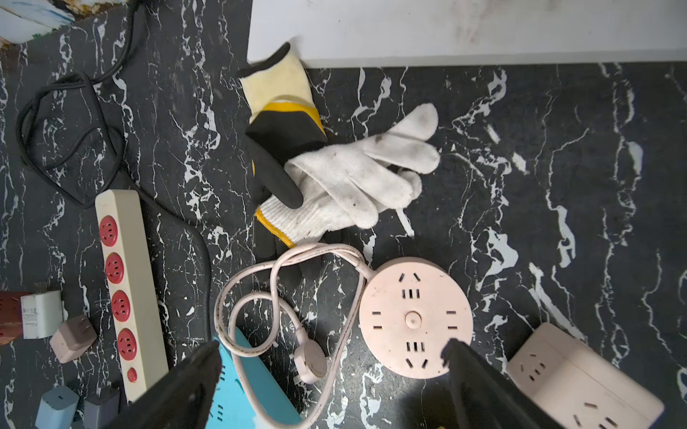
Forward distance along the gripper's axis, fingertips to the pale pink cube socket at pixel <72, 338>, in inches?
6 in
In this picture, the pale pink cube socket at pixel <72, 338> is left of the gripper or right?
Left
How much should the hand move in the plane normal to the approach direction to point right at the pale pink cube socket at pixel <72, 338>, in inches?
Left: 14 in; down: 8 in
